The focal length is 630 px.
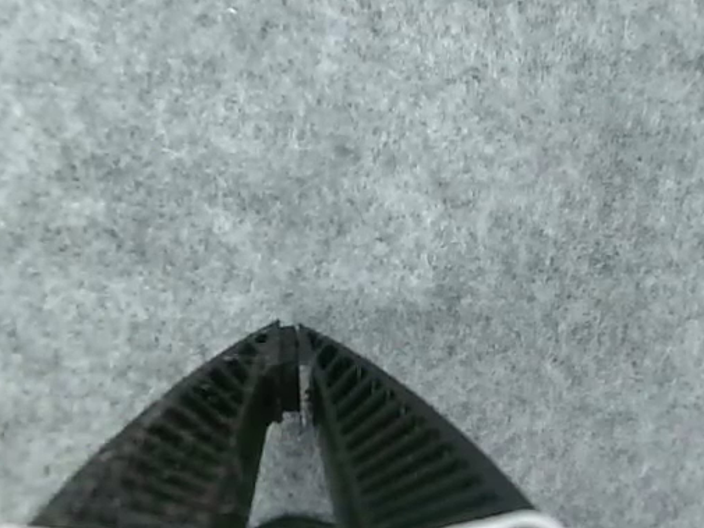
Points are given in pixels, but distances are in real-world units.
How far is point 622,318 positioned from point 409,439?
0.075 m

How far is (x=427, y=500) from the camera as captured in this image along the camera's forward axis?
87mm

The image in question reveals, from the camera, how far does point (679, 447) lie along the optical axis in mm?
150

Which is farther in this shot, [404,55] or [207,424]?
[404,55]

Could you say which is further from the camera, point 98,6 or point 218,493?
point 98,6

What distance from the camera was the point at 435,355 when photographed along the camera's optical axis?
0.141 meters

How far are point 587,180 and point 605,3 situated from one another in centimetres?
4.2

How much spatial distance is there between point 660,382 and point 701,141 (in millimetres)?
58

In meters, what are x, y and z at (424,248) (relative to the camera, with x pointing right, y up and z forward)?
(0.016, 0.003, 0.141)

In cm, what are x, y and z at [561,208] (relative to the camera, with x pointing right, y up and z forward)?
(4.8, 1.3, 14.7)

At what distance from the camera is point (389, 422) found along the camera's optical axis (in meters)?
0.104

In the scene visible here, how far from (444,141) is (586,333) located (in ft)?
0.180

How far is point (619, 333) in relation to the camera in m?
0.148

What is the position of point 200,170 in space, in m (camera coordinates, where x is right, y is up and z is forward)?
(-0.032, 0.020, 0.134)

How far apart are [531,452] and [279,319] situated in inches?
2.53

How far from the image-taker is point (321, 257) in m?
0.137

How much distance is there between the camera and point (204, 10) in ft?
0.441

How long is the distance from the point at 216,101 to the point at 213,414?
0.223 feet

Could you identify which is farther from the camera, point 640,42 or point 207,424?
point 640,42

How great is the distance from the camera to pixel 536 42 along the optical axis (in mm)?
146

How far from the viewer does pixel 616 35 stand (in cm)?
14.9
